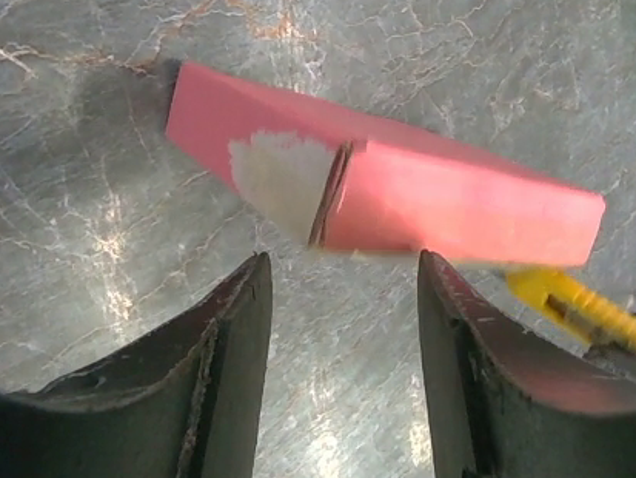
Prompt: Estimate the real-world distance between the surface at x=358, y=57 and the surface at x=270, y=25. (Unit: cm)
Response: The distance is about 4.1 centimeters.

Prompt: What's the camera depth reading for the surface at x=358, y=57 (cm)?
Response: Roughly 22.5 centimeters.

Prompt: Let me know the depth of the surface at x=421, y=316. (Unit: cm)
Response: 14.0 centimeters from the camera.

Prompt: Quick one: depth of the surface at x=143, y=210 (cm)?
Response: Around 19.1 centimeters.

Prompt: Is the camera more than 30 centimeters away from the surface at x=267, y=193? Reply YES or NO.
Response: NO.

